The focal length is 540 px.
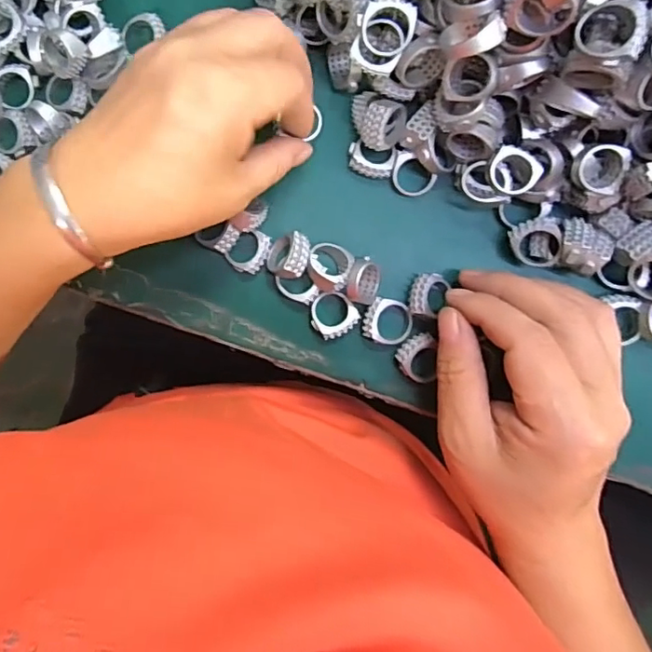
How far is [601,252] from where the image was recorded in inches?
10.64

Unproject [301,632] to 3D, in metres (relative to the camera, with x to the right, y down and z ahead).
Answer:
(-0.010, 0.093, 0.185)

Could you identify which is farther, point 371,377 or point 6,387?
point 6,387

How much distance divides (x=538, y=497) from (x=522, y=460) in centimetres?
1.7

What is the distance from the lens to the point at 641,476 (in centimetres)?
31.3

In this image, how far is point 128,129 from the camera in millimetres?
179

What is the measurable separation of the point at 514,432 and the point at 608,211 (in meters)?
0.12

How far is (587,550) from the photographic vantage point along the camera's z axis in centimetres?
27.8

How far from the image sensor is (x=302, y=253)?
0.26 m

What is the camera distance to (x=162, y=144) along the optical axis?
0.18m

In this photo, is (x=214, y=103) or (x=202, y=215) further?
(x=202, y=215)

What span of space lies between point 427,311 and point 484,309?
31mm

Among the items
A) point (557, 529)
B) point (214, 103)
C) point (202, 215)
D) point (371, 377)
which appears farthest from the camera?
point (371, 377)

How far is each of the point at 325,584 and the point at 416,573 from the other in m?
0.05

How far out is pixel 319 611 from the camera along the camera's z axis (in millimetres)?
194

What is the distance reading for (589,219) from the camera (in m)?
0.28

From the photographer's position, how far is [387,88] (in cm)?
25.5

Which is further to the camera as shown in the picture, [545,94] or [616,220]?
[616,220]

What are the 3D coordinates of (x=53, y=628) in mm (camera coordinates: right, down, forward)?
(-67, 72, 135)

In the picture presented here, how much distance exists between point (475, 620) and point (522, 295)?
0.13 metres

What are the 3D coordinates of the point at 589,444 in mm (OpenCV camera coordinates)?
(99, 42, 235)

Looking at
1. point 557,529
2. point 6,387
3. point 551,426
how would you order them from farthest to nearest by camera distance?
1. point 6,387
2. point 557,529
3. point 551,426

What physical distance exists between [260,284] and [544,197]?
14.4 cm
